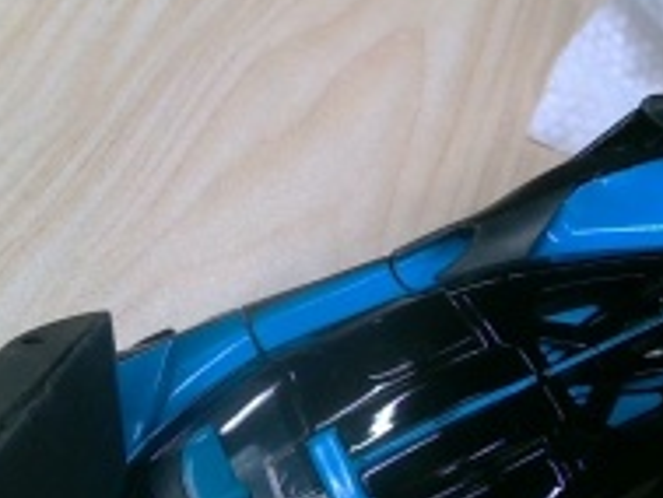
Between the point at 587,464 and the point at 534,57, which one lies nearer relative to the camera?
the point at 587,464

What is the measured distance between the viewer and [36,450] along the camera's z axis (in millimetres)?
71

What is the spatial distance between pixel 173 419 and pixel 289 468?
1.5 cm

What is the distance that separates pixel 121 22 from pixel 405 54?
0.064 m

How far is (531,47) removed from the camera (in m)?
0.179

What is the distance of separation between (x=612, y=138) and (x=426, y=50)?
6.3cm

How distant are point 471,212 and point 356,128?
0.031m

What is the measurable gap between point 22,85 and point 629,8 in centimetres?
13.6

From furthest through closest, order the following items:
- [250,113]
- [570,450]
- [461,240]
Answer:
[250,113], [461,240], [570,450]

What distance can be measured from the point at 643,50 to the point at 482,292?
9.7cm

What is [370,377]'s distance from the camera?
9.7 cm

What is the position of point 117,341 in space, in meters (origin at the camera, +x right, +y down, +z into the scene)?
(-0.038, 0.017, 0.134)

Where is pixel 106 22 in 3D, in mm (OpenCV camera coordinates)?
(-50, -51, 176)

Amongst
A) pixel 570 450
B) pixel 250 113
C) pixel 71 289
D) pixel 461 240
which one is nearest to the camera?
pixel 570 450

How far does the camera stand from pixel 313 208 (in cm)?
15.2

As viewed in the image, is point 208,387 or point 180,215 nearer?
point 208,387

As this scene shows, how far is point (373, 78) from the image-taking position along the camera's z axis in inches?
6.75

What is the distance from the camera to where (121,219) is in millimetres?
148

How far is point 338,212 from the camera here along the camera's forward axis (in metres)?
0.152

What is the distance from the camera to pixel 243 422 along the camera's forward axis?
98 millimetres

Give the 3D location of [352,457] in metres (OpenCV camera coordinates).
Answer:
(0.003, 0.025, 0.090)

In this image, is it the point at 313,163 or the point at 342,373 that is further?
the point at 313,163

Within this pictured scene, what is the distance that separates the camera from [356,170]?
0.158 metres
